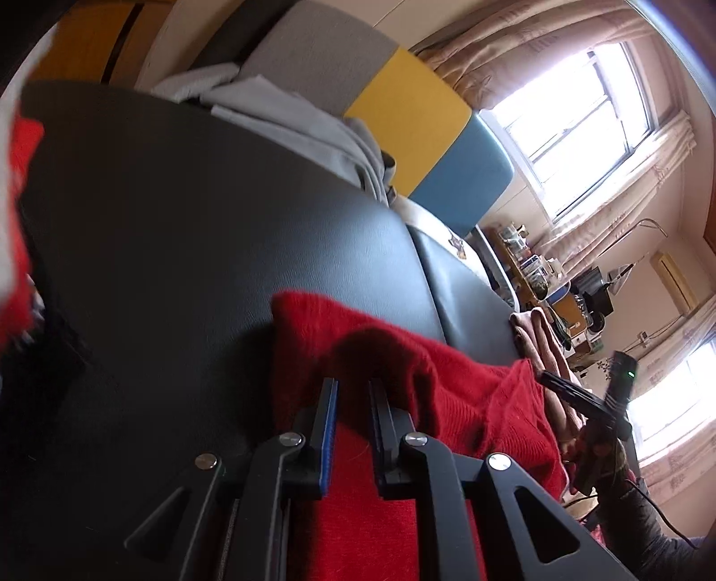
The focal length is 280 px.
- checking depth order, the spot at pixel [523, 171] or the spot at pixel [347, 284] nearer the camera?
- the spot at pixel [347, 284]
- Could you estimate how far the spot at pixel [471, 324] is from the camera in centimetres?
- roughly 42.0 centimetres
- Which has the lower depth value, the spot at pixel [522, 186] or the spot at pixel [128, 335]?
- the spot at pixel [128, 335]
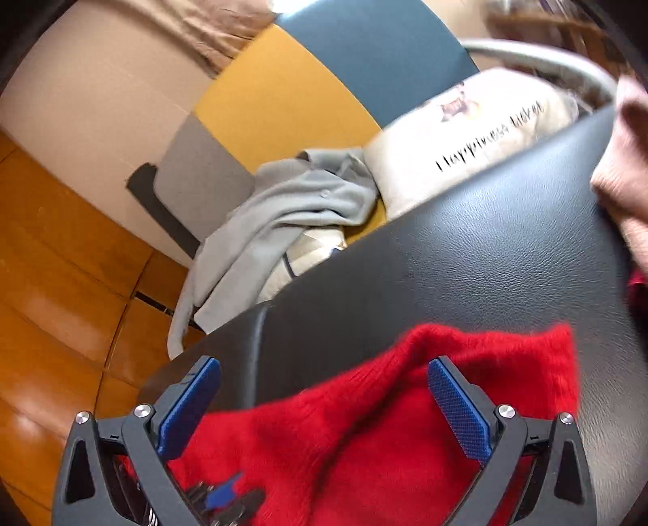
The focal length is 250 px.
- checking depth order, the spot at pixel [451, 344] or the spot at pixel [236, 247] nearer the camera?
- the spot at pixel [451, 344]
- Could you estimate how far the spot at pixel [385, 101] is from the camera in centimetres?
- roughly 50.3 centimetres
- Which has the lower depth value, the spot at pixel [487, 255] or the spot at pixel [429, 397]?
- the spot at pixel [429, 397]
